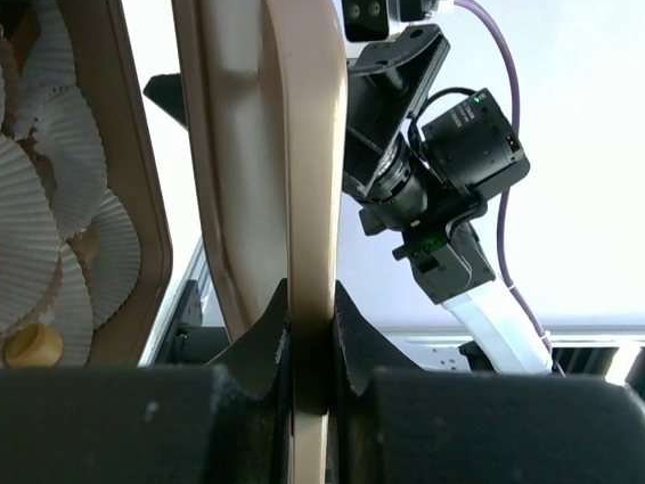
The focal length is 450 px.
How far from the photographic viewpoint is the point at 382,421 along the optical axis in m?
0.033

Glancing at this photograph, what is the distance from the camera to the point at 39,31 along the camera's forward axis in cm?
20.8

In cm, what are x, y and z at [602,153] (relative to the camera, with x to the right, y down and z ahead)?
(44.7, -14.2, 70.8)

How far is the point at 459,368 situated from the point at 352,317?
0.436 m

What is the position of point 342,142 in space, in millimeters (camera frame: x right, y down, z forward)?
(4, -20, 89)

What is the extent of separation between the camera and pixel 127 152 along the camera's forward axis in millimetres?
259

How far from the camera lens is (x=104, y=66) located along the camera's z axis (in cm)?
23.1

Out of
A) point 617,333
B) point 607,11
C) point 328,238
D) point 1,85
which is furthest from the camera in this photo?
point 617,333

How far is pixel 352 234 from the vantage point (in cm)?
77.9

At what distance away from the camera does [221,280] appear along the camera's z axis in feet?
0.893

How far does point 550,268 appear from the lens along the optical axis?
817mm

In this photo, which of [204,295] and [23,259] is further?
[204,295]

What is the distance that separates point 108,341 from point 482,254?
297mm

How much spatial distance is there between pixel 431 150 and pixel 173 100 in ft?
0.576

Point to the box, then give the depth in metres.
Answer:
[143,187], 0.271 metres

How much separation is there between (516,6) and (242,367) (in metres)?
0.682

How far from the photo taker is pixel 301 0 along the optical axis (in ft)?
0.279

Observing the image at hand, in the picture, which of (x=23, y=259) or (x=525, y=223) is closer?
(x=23, y=259)
